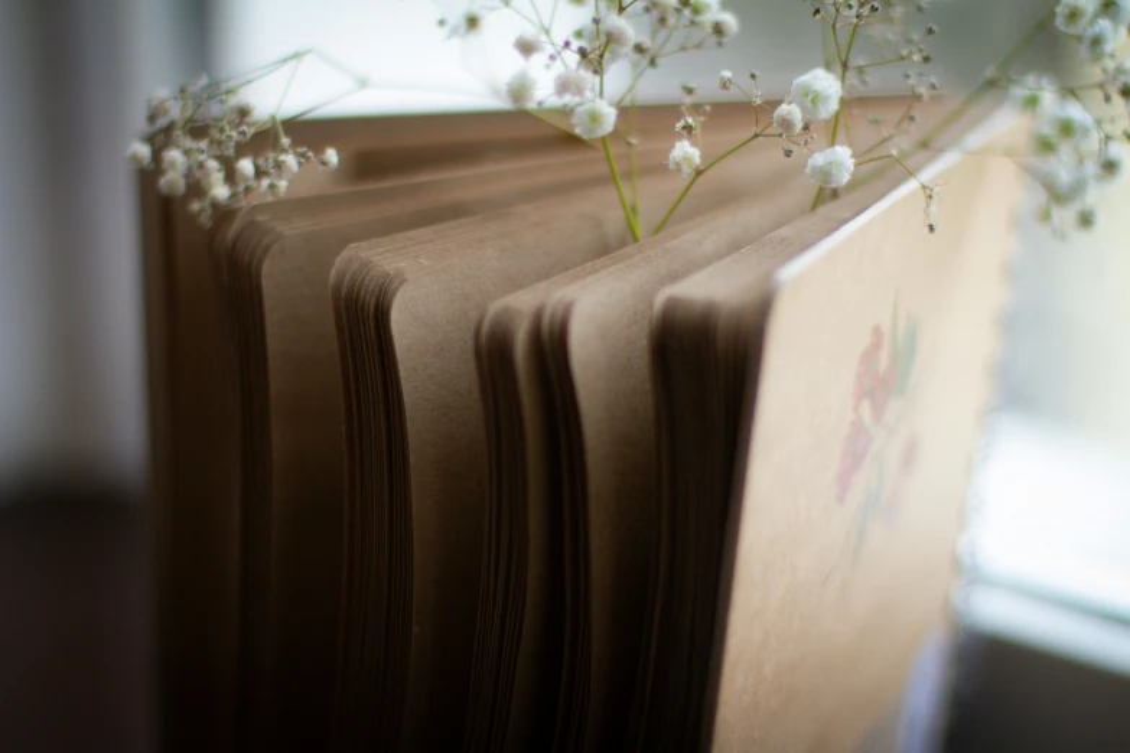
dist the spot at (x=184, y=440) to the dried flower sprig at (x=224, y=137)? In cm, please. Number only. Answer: 9.2
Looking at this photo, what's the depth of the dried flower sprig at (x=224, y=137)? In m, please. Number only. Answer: 0.317
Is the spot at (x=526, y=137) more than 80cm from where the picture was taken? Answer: No.
